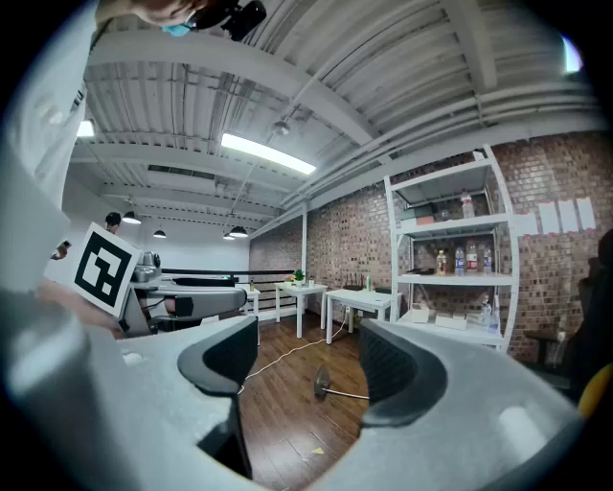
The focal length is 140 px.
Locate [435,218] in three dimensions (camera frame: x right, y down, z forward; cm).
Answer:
(105.9, -23.9, 97.7)

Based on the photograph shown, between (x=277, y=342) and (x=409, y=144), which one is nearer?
(x=409, y=144)

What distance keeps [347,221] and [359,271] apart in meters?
0.879

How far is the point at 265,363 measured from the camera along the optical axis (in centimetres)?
129.4

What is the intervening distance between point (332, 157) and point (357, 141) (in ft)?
2.694

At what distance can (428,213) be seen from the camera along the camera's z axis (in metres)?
0.963

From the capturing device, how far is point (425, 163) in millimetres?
1399

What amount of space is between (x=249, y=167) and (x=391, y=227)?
257.7 centimetres

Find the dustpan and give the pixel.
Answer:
(323, 385)

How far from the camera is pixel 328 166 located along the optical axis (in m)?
2.512

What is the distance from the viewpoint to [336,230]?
2.594m

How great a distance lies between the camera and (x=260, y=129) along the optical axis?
166.3 centimetres

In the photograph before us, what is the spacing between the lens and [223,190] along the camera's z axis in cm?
279.4

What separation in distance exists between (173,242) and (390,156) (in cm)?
669.4

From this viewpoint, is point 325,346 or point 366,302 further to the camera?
point 325,346

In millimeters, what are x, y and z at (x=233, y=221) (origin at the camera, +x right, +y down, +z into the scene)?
(-3006, -1016, 5310)

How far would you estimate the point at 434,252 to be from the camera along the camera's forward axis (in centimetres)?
133.3

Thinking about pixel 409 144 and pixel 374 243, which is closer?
pixel 409 144
